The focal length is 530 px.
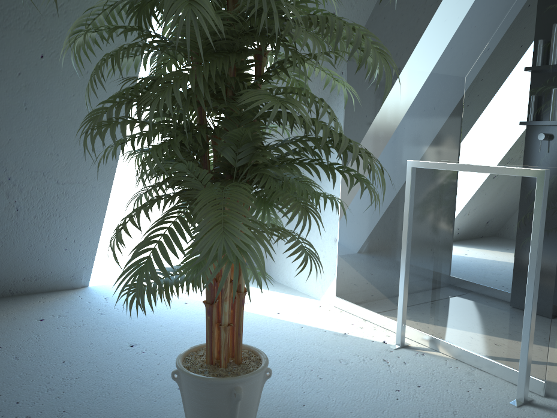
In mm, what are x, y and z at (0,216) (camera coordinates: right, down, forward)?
(-1355, 38, 2575)

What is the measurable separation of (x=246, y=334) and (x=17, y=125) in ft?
4.58

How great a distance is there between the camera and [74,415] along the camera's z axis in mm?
1776

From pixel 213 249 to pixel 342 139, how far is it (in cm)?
45

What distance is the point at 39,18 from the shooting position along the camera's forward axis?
78.6 inches

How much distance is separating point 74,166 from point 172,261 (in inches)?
54.5

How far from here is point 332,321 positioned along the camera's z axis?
279cm

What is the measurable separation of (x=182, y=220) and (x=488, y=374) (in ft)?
5.01

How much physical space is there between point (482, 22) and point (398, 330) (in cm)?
138

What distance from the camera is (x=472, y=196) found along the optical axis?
7.38 feet

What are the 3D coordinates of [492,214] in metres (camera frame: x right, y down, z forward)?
(0.87, 0.02, 2.17)

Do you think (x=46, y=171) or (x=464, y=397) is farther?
(x=46, y=171)

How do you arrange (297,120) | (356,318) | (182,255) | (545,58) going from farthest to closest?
(182,255) → (356,318) → (545,58) → (297,120)

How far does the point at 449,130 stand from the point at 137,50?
4.66 feet

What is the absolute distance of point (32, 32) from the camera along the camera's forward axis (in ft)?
6.63

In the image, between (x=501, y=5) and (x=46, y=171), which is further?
(x=46, y=171)

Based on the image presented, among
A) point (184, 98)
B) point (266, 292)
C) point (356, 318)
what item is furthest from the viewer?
point (266, 292)

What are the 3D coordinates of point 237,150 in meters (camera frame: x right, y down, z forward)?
(-0.11, -0.16, 1.45)

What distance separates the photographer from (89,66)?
7.29 ft

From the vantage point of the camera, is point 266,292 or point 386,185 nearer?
point 386,185

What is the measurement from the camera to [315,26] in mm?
1271

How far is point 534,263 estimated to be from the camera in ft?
6.24

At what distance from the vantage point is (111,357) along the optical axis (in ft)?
7.34
